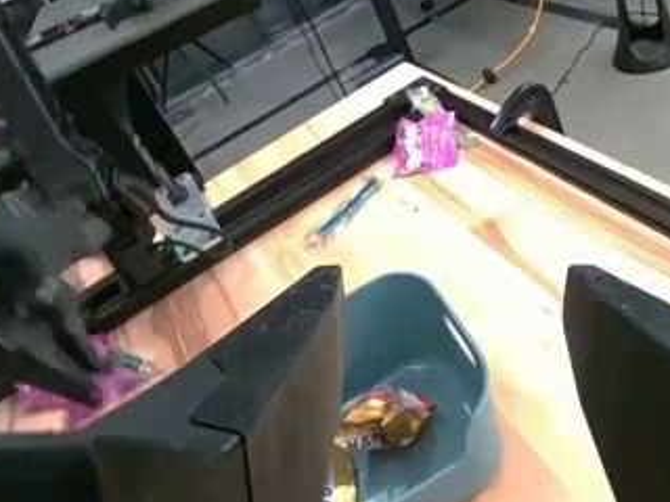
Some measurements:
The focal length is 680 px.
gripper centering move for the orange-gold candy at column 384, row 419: 0.022 metres left, 0.254 metres down.
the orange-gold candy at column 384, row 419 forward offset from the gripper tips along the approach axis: 0.268 metres.
